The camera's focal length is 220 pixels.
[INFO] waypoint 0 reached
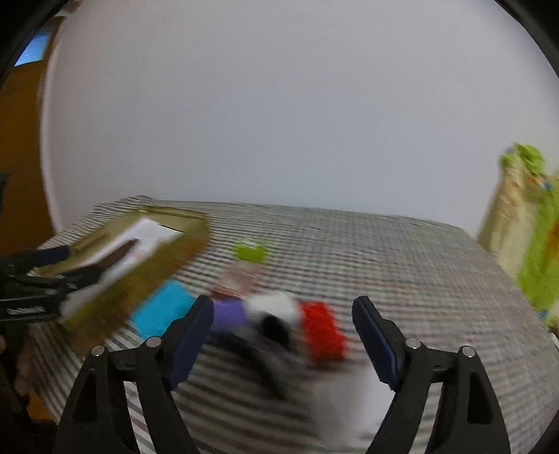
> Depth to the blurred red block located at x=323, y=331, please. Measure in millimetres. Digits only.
193
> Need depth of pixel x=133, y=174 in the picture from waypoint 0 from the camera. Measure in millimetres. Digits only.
582
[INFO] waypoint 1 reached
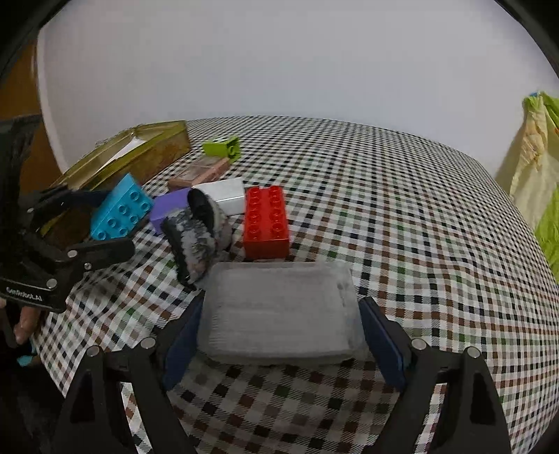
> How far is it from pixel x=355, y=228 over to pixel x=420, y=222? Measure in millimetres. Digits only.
88
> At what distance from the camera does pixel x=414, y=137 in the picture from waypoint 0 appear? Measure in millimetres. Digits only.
408
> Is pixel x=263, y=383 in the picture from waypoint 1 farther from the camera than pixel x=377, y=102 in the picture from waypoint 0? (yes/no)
no
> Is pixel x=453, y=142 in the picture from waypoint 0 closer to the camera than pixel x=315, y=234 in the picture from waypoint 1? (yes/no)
no
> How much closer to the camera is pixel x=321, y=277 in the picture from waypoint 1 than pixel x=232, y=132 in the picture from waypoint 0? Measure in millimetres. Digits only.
368
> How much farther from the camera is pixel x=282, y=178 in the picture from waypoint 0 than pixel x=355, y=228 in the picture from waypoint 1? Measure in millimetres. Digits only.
314
